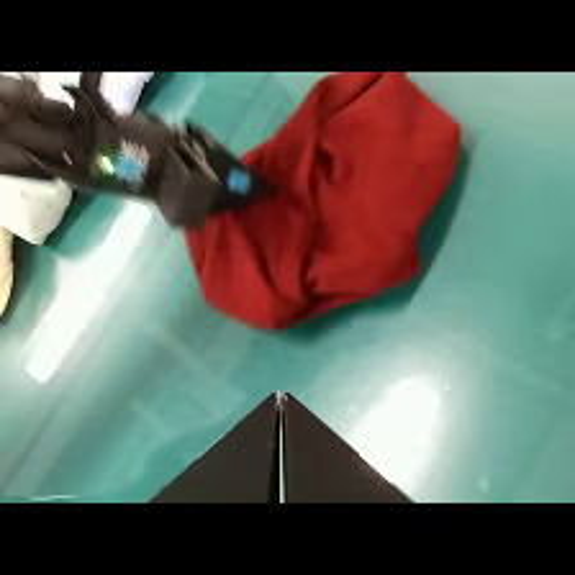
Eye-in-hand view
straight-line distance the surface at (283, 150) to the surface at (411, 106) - 110 mm.
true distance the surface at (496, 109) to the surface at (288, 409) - 437 mm.
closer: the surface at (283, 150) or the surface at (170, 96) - The surface at (283, 150).
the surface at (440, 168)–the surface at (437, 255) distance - 69 mm.
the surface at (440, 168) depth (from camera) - 453 mm.
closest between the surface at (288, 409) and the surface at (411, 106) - The surface at (288, 409).
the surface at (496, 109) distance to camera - 492 mm.
